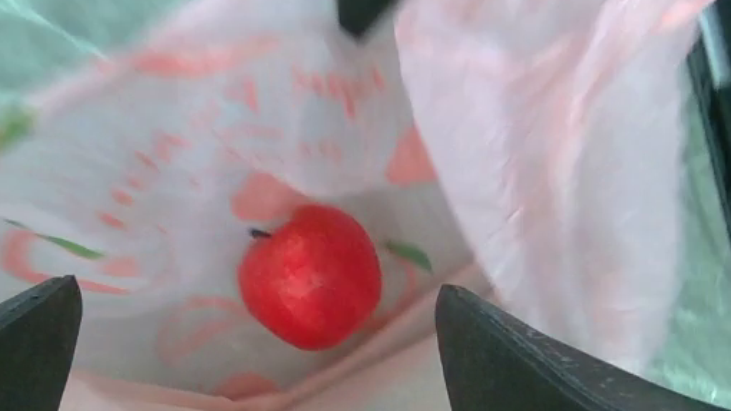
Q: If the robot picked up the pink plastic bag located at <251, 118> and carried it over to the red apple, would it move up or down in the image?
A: down
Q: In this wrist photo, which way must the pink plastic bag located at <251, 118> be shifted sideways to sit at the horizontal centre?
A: right
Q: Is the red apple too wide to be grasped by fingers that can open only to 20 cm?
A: no
